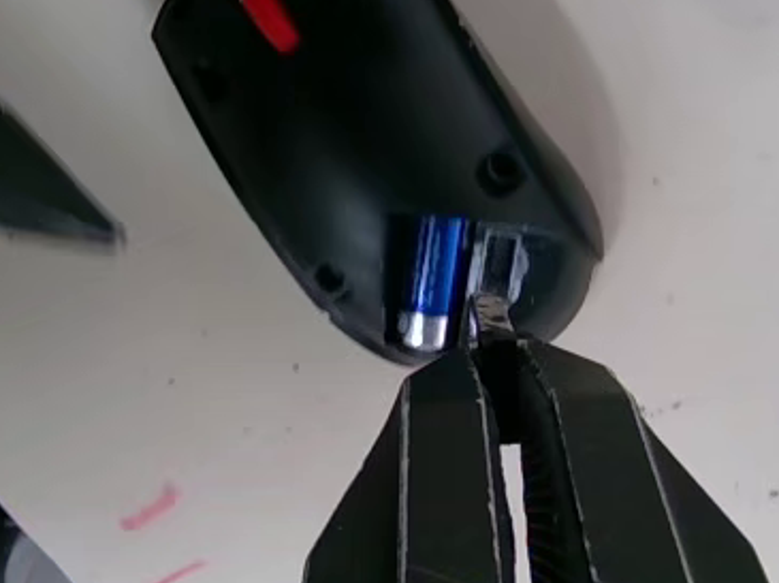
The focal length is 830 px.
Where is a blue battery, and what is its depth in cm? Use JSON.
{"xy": [430, 293], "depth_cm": 16.4}
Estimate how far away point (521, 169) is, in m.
0.16
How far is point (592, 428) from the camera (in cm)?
7.4
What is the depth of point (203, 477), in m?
0.22
